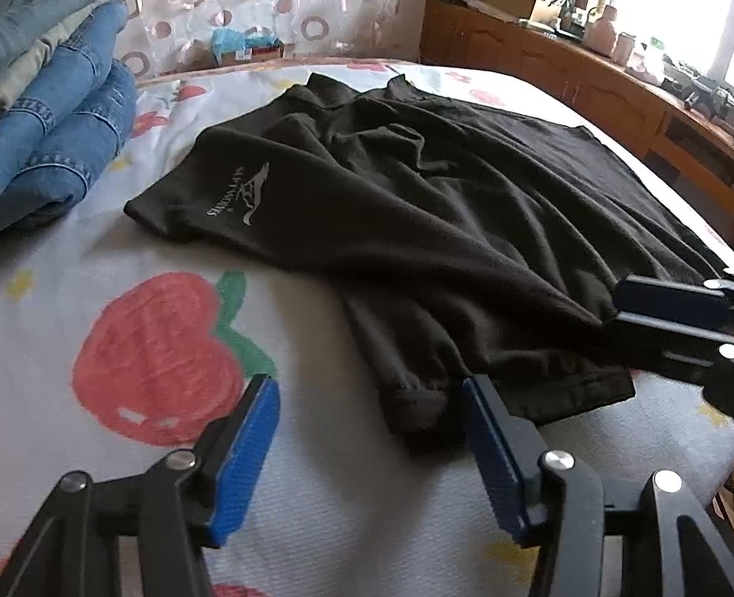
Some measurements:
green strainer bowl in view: no
can see the floral-sheeted bed: yes
